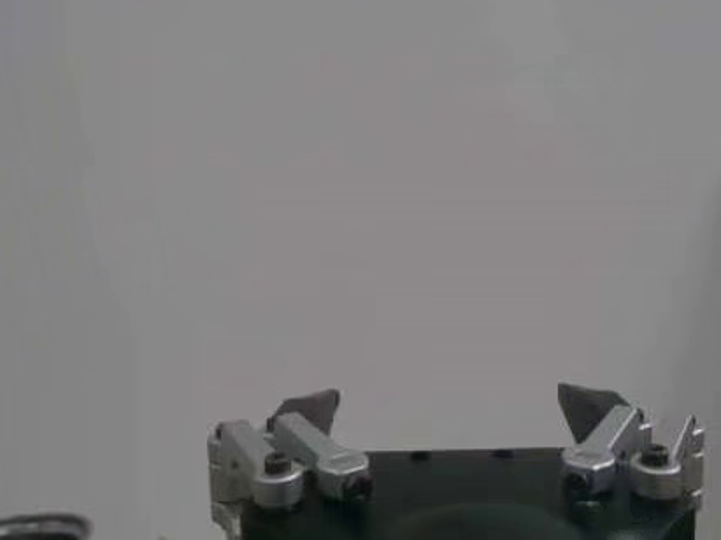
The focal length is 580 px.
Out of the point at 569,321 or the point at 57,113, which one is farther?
the point at 57,113

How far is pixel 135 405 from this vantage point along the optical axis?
2.209 feet

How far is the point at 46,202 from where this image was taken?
70.9 cm

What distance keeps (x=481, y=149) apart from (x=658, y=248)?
234mm

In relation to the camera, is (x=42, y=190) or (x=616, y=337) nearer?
(x=616, y=337)

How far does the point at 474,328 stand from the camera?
0.64 metres

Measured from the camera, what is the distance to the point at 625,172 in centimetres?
63.8

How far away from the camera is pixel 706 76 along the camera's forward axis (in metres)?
0.64

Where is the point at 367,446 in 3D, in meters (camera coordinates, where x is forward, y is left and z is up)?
(0.639, -0.009, -0.194)

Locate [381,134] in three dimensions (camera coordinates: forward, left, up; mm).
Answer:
(673, -26, 157)

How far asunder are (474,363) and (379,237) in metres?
0.18

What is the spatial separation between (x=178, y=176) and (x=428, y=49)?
0.33m

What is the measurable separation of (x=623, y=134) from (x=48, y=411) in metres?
0.72

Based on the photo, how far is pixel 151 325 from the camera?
2.232 ft

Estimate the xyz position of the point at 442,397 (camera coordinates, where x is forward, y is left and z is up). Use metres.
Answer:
(0.636, -0.093, -0.141)

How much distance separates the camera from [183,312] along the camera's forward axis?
0.68m

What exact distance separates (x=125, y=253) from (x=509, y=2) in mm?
533

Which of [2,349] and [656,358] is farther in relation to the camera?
[2,349]

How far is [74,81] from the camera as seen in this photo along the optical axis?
72.2 cm

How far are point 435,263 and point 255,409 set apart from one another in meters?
0.26

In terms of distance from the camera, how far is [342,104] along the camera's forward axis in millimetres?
681
